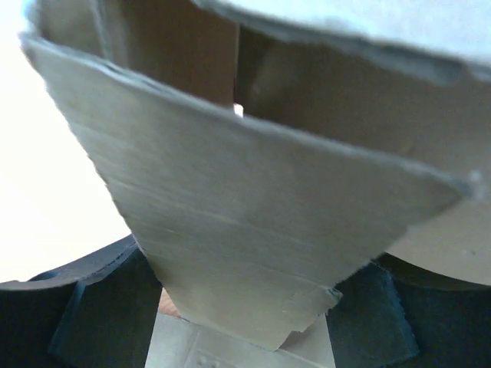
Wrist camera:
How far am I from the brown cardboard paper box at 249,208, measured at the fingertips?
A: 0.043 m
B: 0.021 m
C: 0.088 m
C
